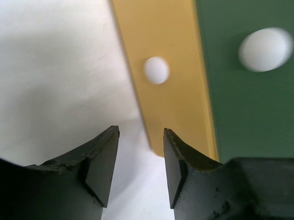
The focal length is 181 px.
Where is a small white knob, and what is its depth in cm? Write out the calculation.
Pixel: (156, 69)
Edges: (156, 56), (156, 84)
Size in pixels = 84 - 56 = 28 px
True size ≈ 2.2 cm
Depth = focal length * true size / size in pixels = 181 * 2.2 / 28 = 14.2 cm
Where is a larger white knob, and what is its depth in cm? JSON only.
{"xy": [266, 48], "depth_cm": 9.0}
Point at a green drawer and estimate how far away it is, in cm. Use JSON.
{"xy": [248, 105], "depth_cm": 11.3}
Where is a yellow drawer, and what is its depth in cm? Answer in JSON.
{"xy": [170, 91], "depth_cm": 14.8}
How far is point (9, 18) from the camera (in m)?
0.107
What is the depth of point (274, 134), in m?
0.113
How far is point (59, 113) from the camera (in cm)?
12.9
